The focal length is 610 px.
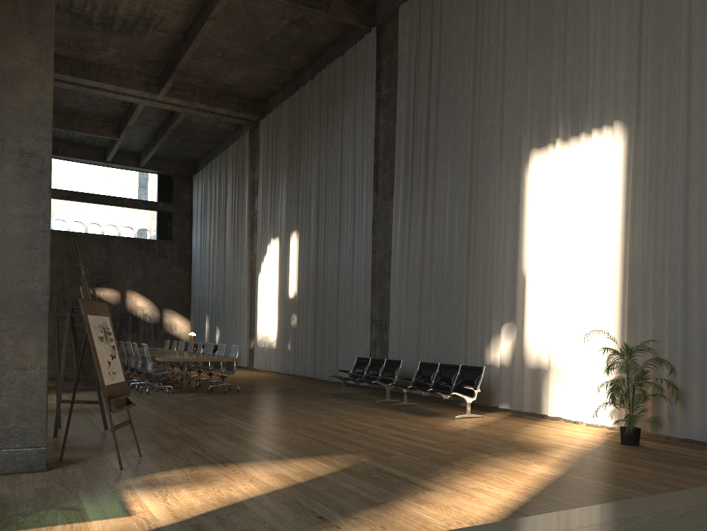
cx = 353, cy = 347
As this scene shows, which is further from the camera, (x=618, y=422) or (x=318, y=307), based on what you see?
(x=318, y=307)

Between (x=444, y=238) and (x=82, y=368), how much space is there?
288 inches

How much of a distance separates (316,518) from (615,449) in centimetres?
458

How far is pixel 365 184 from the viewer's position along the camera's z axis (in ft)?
48.5

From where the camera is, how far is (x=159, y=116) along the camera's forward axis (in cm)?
2280

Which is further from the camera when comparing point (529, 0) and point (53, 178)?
point (53, 178)

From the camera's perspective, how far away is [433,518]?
4.25 m

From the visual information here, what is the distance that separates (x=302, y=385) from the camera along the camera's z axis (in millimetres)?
15463

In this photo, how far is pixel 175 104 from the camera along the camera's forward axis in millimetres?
20301

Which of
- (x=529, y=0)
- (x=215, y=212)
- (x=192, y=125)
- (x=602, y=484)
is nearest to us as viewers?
(x=602, y=484)

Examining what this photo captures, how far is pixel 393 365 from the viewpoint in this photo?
40.2ft

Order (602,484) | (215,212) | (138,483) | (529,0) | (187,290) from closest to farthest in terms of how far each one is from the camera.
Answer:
(138,483), (602,484), (529,0), (215,212), (187,290)

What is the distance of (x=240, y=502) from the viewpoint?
14.9 ft

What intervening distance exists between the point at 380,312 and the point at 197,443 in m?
8.11

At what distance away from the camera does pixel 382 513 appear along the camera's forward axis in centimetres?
436

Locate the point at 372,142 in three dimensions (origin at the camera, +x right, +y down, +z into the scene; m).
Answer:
(0.46, -4.93, 14.58)

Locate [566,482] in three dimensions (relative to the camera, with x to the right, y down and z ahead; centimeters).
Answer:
(192, 121, 547)

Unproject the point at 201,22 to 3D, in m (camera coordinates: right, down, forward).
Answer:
(-3.76, -8.06, 15.05)

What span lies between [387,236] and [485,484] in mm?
9669

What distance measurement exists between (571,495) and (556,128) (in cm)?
667

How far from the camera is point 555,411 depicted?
958cm

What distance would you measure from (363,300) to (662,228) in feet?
25.5

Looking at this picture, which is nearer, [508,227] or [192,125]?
[508,227]
